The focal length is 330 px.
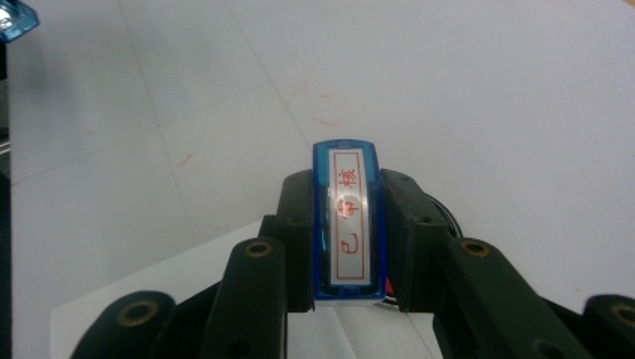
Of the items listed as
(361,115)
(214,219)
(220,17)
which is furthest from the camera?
(220,17)

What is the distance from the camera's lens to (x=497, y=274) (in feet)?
0.21

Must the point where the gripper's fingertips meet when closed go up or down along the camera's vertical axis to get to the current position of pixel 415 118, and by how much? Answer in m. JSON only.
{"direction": "up", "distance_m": 0.049}

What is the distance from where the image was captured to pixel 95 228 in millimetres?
208

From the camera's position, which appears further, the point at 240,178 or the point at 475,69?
the point at 475,69

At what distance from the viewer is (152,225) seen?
20.6cm

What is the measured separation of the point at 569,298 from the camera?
170mm

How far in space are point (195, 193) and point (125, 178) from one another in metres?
0.05

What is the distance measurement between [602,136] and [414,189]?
8.18 inches

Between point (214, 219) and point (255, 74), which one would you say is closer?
point (214, 219)

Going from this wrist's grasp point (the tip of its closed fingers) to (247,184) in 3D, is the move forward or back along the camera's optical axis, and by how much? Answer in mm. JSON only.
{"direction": "forward", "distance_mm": 102}

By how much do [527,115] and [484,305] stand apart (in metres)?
0.22

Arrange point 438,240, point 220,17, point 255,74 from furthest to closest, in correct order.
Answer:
point 220,17 > point 255,74 > point 438,240

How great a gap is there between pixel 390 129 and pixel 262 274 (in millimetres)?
185

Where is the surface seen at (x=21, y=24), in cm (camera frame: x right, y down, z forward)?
(-16.2, -8.5, 17.8)

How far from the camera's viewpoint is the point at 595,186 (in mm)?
198

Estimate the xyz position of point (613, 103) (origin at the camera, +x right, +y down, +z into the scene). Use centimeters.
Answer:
(20.8, -5.3, 22.6)

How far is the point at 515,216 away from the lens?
7.60 inches

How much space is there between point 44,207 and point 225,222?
0.417 feet

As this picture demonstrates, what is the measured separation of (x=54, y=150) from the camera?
239 mm

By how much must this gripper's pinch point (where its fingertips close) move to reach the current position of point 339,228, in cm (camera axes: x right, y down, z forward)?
(-0.3, 0.6, -2.6)

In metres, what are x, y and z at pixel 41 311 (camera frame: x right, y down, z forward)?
(-0.158, 0.076, 0.185)

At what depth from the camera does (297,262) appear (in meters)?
0.08

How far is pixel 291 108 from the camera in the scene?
0.24 meters

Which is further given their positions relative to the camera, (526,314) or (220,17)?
(220,17)

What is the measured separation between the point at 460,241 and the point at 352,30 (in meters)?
0.25

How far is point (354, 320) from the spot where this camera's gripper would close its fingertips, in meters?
0.09
